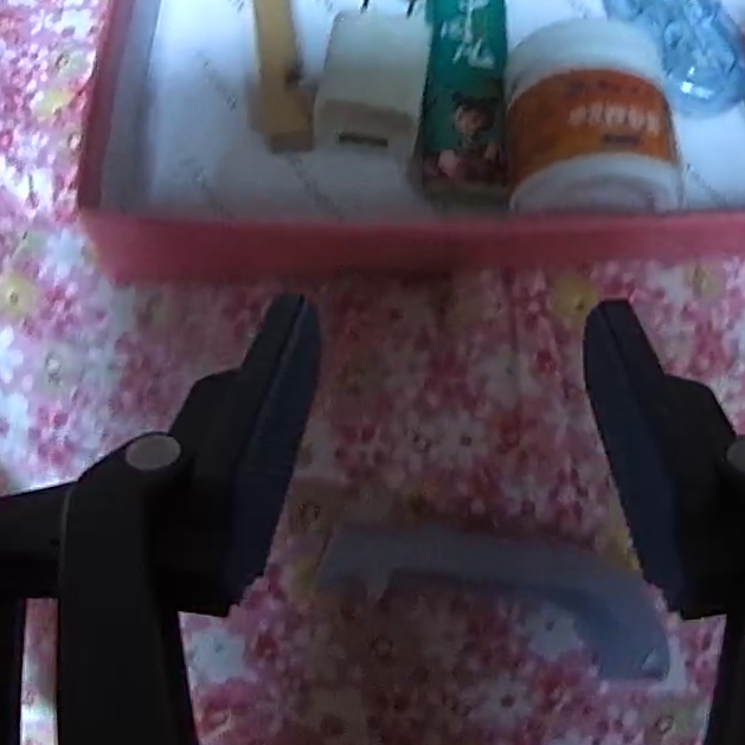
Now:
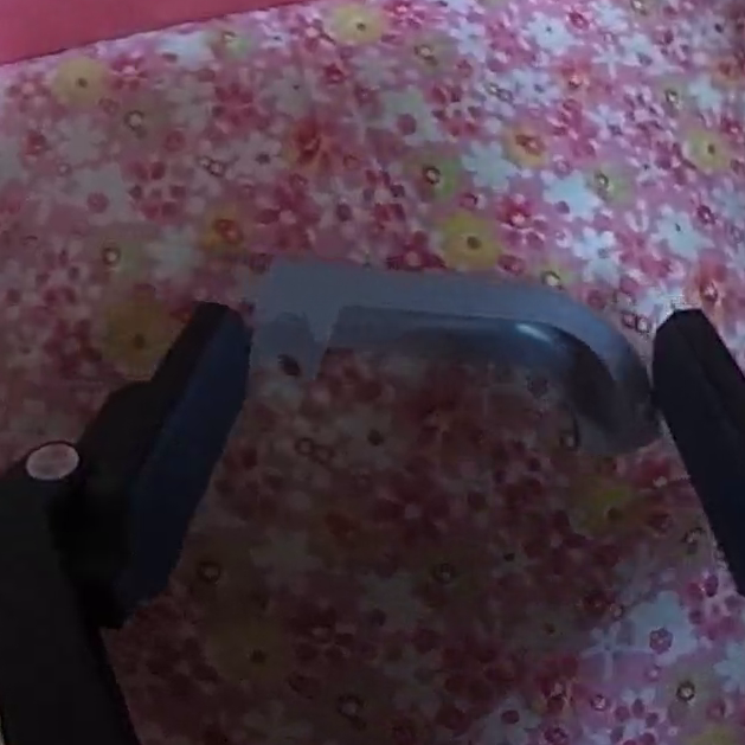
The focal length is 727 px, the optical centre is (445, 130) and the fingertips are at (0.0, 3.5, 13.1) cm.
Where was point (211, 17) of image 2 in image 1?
[438, 273]
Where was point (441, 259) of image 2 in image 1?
[596, 556]
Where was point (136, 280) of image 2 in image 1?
[328, 531]
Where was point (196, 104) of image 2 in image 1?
[410, 372]
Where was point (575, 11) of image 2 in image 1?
out of view
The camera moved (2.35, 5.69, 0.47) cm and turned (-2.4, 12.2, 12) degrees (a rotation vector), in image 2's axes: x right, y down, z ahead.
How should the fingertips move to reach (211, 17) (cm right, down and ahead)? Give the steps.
Match in image 1: (438, 273)
Lens distortion: small
Without the rotation = (438, 273) rotated by (2.4, -12.2, -12) degrees = (310, 259)
Parallax in y = 259 - 17 = 242 px
Pixels from centre = 259 - 130 = 129 px
Depth = (focal length * move down - pixels from centre * move ahead) / parallax = (727 * 5.69 - 129 * 0.47) / 242 = (4136.63 - 60.63) / 242 = 4076 / 242 = 16.8 cm
Right of the camera: about -5.7 cm
Down from the camera: about -2.8 cm
Offset = (right, down, depth) - fingertips = (-5.7, -2.8, 16.8) - (0.0, 3.5, 13.1) = (-5.7, -6.3, 3.7) cm
Would the fingertips close on that exact spot? no
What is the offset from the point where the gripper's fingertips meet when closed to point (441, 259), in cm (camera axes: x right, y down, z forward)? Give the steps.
Match in image 1: (596, 556)
Lens distortion: too large to triangulate
Estimated depth: about 14.1 cm
Right of the camera = (x - centre x) * depth / focal length = (441 - 445) * 14.1 / 727 = -0.1 cm
Down from the camera = (y - centre y) * depth / focal length = (259 - 130) * 14.1 / 727 = 2.5 cm
Offset = (right, down, depth) - fingertips = (-0.1, 2.5, 14.1) - (0.0, 3.5, 13.1) = (-0.1, -1.0, 1.0) cm
Would the fingertips close on that exact spot? maybe
